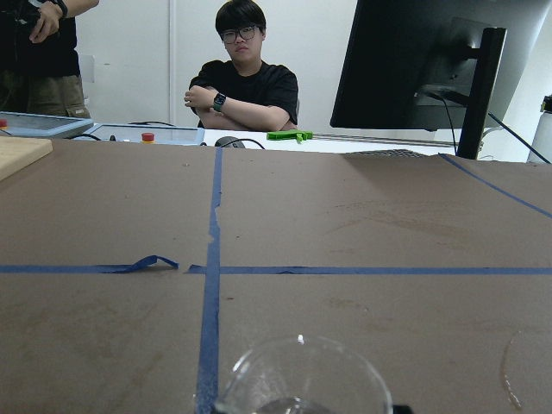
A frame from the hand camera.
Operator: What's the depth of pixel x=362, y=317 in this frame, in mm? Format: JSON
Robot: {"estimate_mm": 261}
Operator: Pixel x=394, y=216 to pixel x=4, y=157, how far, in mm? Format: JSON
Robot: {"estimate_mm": 449}
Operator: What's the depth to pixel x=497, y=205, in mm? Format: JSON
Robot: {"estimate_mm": 502}
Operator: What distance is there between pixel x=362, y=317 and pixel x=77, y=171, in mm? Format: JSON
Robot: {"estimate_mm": 396}
